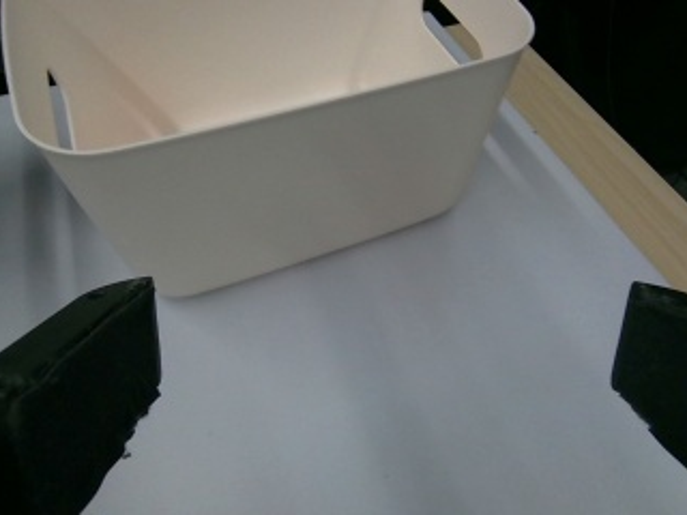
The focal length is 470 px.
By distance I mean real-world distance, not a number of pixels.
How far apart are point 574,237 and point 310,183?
0.736 ft

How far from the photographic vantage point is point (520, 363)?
303 millimetres

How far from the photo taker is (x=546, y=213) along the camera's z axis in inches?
14.62

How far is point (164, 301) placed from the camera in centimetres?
31.4

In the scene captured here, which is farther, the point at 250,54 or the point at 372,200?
the point at 250,54

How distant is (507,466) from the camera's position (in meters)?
0.27

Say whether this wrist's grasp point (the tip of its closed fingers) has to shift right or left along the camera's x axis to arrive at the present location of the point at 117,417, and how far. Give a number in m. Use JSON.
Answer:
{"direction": "left", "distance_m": 0.044}

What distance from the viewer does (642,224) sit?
1.294 ft

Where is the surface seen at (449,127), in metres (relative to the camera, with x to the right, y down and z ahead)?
(0.060, -0.073, 0.263)

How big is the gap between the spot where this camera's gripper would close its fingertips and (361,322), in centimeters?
20.4

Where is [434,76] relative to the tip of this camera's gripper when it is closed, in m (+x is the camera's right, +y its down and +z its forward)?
(0.036, -0.093, 0.110)

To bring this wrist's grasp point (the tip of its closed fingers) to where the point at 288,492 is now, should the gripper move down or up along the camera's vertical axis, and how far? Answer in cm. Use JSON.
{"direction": "down", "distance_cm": 12.3}

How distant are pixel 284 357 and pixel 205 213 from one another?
10.9cm

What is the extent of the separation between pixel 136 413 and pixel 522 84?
0.51m

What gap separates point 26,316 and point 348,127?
24.7 cm

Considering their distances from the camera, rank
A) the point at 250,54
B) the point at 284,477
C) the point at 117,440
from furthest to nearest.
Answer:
the point at 250,54 > the point at 284,477 > the point at 117,440

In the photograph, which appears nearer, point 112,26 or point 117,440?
point 117,440

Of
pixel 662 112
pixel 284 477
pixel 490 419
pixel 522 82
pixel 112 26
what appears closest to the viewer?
pixel 284 477

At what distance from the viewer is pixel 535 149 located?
0.41 metres

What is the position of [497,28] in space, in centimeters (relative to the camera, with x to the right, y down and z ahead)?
(9.3, -13.8, 28.1)

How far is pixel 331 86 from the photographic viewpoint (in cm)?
42.1

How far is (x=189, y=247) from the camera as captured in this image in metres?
0.26

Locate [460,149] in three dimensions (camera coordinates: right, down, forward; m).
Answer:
(0.071, -0.066, 0.285)

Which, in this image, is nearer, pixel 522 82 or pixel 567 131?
pixel 567 131

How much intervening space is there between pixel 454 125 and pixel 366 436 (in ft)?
0.61

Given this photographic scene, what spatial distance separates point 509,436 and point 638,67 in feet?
4.02

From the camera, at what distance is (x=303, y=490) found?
10.13 inches
